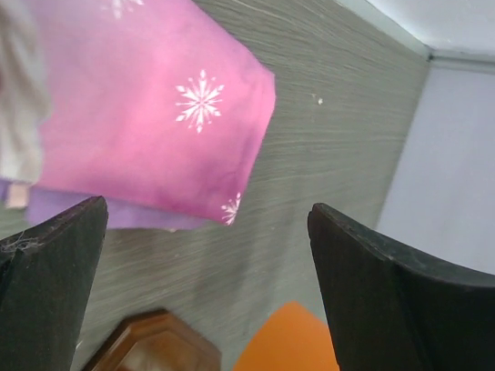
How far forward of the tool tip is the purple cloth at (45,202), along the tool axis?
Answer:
approximately 0.031 meters
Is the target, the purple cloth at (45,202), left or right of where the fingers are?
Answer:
left
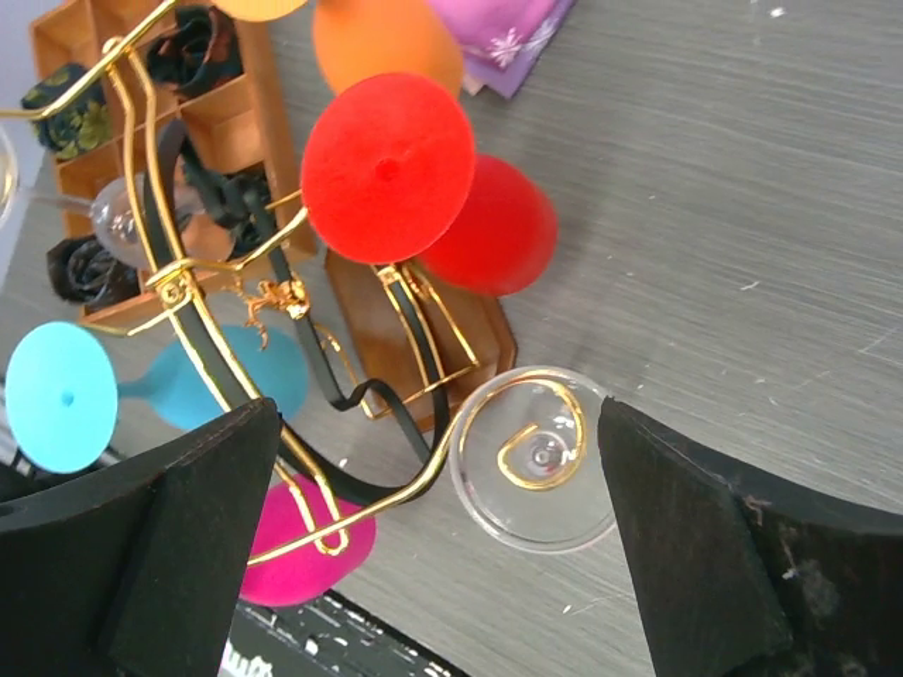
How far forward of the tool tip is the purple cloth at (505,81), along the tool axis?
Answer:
approximately 0.386 meters
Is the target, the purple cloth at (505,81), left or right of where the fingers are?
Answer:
right
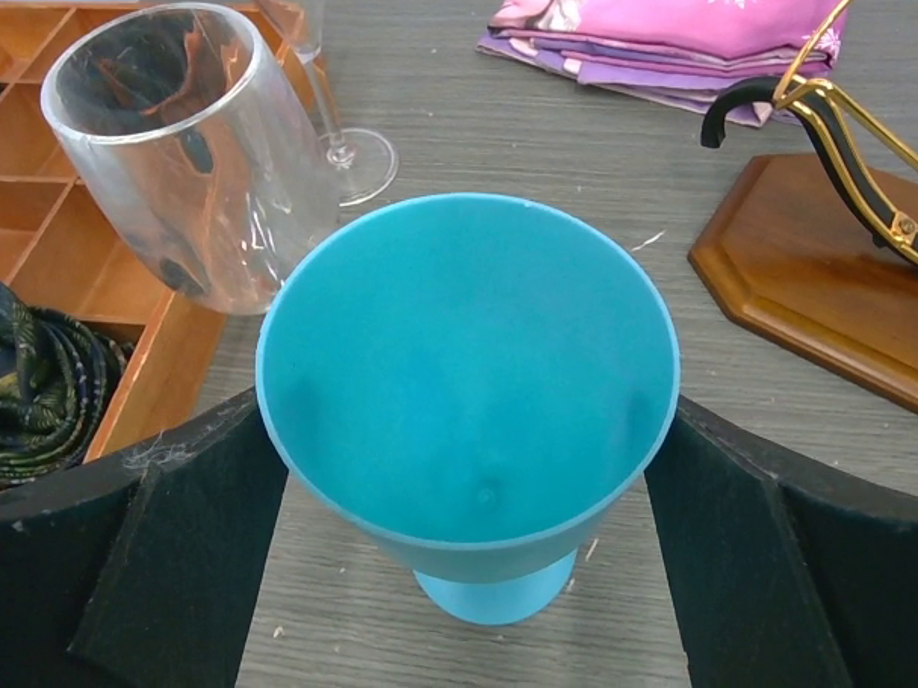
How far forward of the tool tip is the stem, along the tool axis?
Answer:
approximately 0.252 meters
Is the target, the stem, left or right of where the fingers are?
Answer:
left
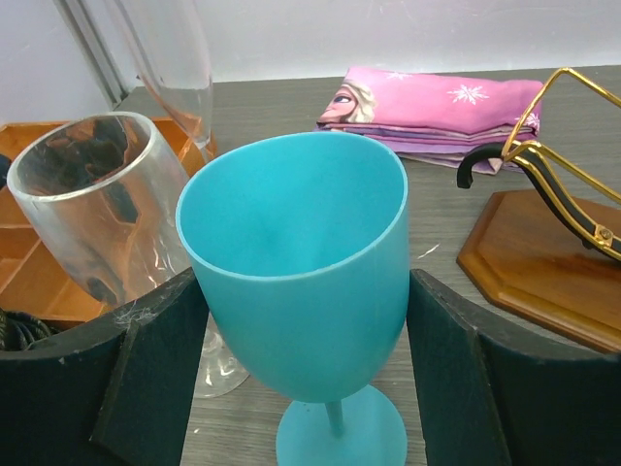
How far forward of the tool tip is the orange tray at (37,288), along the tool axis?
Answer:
approximately 0.077 meters
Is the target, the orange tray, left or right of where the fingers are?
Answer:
left
